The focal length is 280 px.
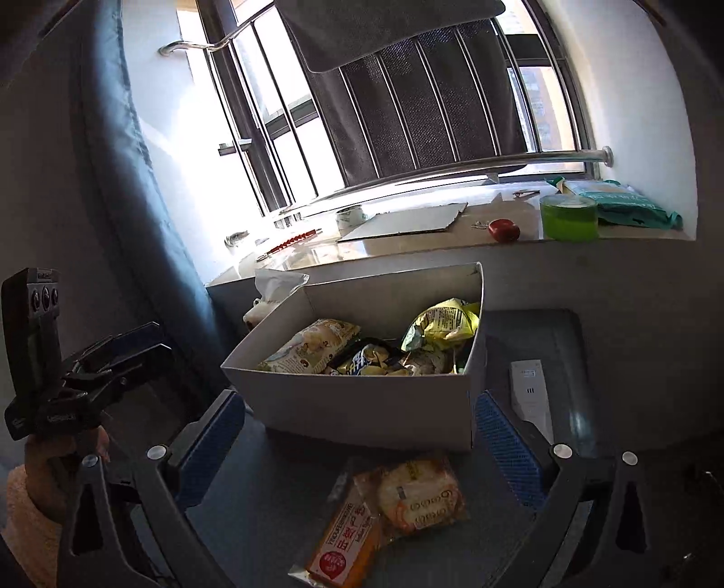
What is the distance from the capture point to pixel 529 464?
0.06 meters

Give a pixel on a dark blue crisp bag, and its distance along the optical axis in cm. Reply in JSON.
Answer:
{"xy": [362, 360], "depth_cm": 30.2}

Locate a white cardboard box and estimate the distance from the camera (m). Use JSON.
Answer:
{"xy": [376, 407], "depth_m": 0.241}

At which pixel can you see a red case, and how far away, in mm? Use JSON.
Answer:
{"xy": [503, 229], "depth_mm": 361}

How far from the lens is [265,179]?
1.03 m

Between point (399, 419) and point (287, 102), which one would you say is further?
point (287, 102)

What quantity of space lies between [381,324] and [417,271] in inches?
4.27

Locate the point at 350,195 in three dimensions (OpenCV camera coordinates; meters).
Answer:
(-0.023, -0.396, 0.887)

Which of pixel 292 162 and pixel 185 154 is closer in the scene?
pixel 185 154

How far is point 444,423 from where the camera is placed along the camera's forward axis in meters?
0.23

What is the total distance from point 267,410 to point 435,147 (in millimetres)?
790

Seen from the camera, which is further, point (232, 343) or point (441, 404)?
point (232, 343)

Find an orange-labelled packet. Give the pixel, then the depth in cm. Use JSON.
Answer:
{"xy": [346, 543], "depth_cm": 18.6}

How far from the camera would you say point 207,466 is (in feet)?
0.23

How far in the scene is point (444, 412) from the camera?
21.8 centimetres

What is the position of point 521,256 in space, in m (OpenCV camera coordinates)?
(0.250, -0.086, 0.365)

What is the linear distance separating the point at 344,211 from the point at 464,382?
692 millimetres

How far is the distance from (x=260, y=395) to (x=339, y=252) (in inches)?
13.83

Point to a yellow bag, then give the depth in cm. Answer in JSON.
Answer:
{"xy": [444, 324], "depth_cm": 31.2}

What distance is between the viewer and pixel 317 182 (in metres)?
0.92

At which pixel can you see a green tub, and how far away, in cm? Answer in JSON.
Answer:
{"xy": [568, 217], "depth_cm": 29.3}

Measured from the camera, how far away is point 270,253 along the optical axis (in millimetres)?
794

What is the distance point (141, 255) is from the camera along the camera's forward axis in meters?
0.54
